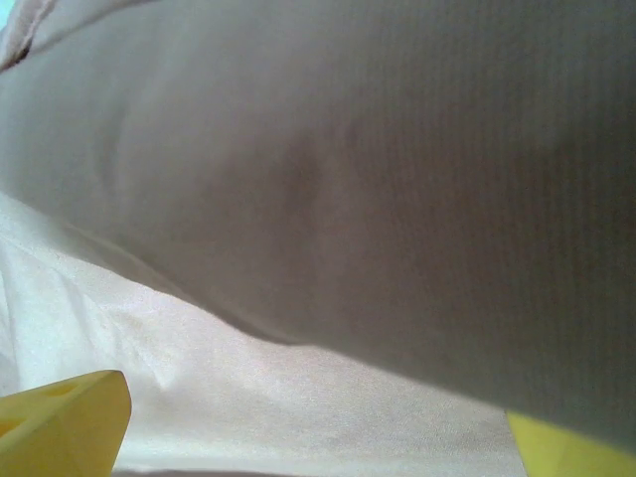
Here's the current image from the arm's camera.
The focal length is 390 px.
<question>Tell me the distance between the camera and the point at (108, 405).</question>
<answer>3.4 inches</answer>
<question>What's the depth to the point at (136, 58)?</question>
<answer>5.6 inches</answer>
<question>Estimate how far from the lens the point at (537, 260) is.</question>
<answer>3.0 inches</answer>
<question>How far off is the point at (53, 100) from whoever took this picture?</question>
<answer>6.6 inches</answer>
<question>Tell me: the point at (572, 256) or the point at (211, 462), which is nearer the camera?</question>
<answer>the point at (572, 256)</answer>
<question>does the point at (217, 249) exceed 10 inches in distance from the camera</question>
<answer>nope</answer>
